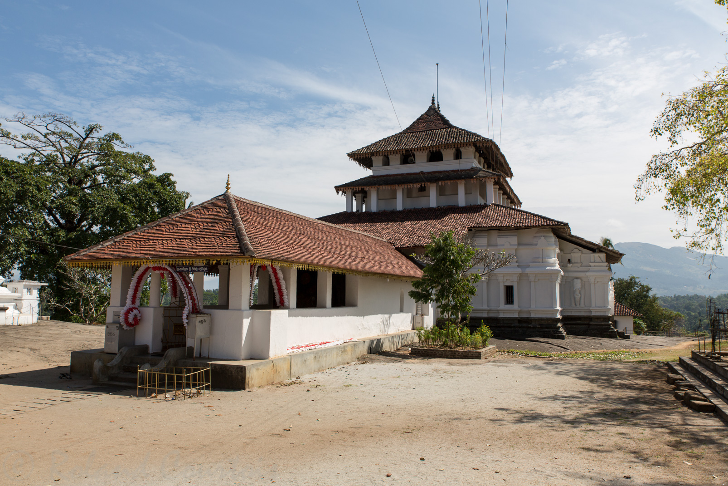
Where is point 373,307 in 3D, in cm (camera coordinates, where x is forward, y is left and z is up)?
(1673, -32, -209)

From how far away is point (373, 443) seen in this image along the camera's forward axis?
6516 millimetres

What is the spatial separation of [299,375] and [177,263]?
364 centimetres

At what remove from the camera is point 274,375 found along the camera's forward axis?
10.6 meters

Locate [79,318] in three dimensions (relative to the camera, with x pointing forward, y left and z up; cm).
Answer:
(2719, 1504, -400)

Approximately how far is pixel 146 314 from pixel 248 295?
268 centimetres

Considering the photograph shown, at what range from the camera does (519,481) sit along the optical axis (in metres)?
5.16

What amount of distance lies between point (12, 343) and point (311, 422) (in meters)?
12.7

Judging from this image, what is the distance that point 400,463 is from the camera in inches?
225

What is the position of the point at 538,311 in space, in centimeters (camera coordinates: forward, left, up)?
(2577, -875, -345)

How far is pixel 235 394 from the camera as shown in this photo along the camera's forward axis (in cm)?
956

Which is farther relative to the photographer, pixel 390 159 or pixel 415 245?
pixel 390 159

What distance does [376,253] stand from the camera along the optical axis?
1817cm

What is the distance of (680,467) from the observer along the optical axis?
5656 millimetres

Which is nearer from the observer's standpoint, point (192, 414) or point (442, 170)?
point (192, 414)

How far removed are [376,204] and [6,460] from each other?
27.0 meters

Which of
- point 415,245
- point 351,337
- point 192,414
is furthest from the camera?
point 415,245

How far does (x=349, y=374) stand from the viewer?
39.5 ft

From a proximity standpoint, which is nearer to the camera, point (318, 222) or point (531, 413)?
point (531, 413)

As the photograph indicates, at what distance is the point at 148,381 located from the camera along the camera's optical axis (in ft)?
33.3

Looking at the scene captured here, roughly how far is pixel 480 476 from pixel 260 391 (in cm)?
554

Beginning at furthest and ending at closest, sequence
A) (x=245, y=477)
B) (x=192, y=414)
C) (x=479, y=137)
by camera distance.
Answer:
1. (x=479, y=137)
2. (x=192, y=414)
3. (x=245, y=477)

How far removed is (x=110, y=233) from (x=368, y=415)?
2427cm
